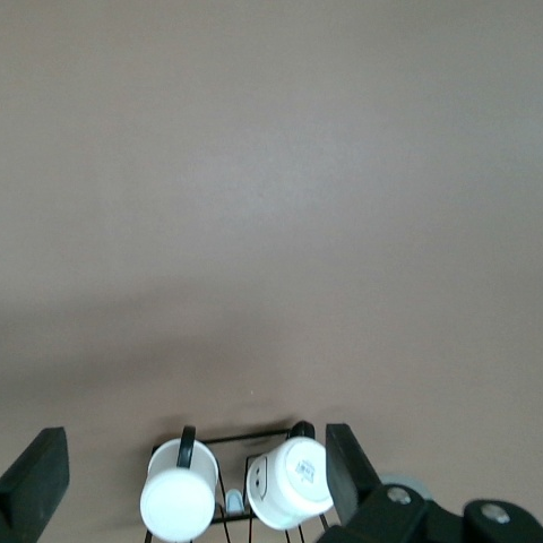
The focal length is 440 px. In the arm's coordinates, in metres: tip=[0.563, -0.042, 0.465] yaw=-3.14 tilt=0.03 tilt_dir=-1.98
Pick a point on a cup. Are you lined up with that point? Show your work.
Cup: at (177, 497)
Going straight down, the gripper lands at: (212, 286)
Offset right in the picture ≈ -0.042 m
Offset up in the picture ≈ -0.223 m
Picture right, in the arm's axes = (cos(yaw), sin(yaw)) = (cos(-3.14), sin(-3.14)) = (-1.000, -0.002)
Picture up, in the arm's axes = (-sin(yaw), cos(yaw)) = (0.002, -1.000)
Move = offset right × picture right + offset up × picture up = -0.042 × (-1.000, -0.002) + (-0.223) × (0.002, -1.000) = (0.042, 0.223) m
Target = tip + move = (0.563, -0.042) + (0.042, 0.223) = (0.605, 0.181) m
Length of the move = √(0.042² + 0.223²) = 0.227 m
Lined up (within 0.02 m)? 0.227 ≥ 0.02, so no
